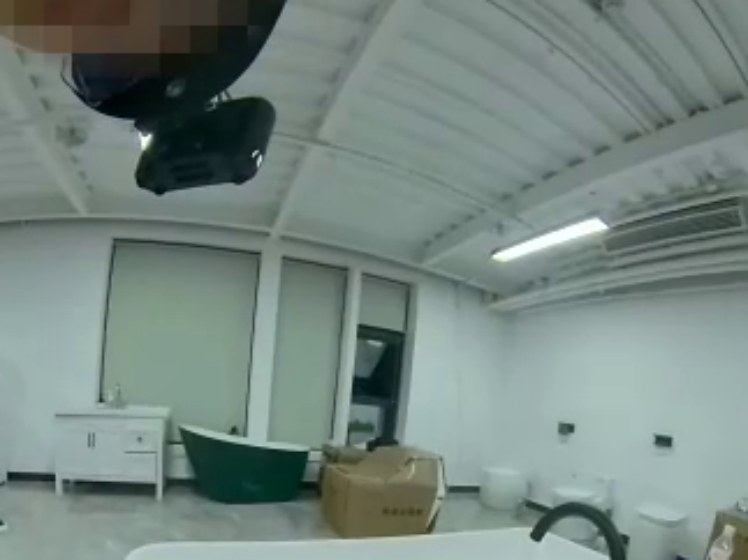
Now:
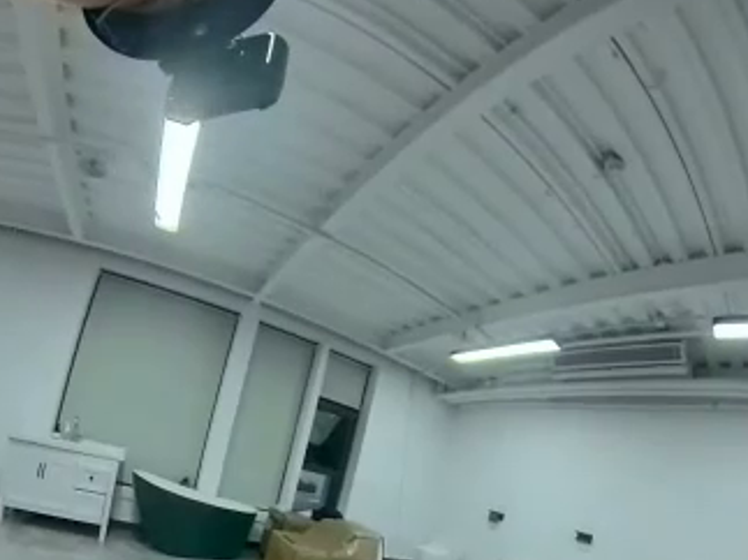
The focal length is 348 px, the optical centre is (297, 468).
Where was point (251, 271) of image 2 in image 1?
[261, 205]
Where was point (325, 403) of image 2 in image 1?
[366, 331]
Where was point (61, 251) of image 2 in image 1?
[70, 230]
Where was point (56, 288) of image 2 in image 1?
[73, 267]
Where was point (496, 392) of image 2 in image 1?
[549, 292]
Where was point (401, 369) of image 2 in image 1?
[442, 281]
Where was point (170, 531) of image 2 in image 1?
[224, 479]
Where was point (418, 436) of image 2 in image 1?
[471, 352]
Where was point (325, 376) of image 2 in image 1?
[361, 301]
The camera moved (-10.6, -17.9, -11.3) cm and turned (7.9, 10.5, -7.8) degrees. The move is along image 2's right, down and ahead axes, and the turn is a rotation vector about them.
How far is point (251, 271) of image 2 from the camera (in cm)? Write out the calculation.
Match in image 1: (261, 205)
Lens distortion: too large to triangulate
Estimated depth ≈ 319.0 cm
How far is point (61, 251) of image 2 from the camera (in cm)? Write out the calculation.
Match in image 1: (70, 230)
Lens distortion: too large to triangulate
Estimated depth ≈ 278.2 cm
